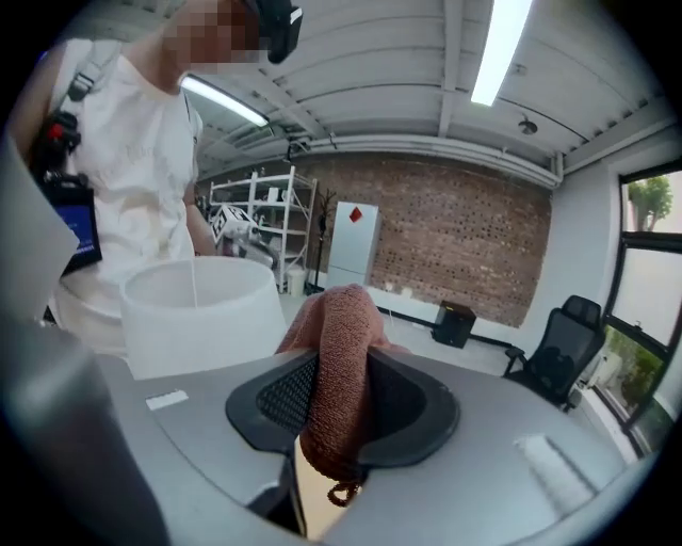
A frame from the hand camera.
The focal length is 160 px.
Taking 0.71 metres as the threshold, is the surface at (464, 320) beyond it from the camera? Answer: Yes
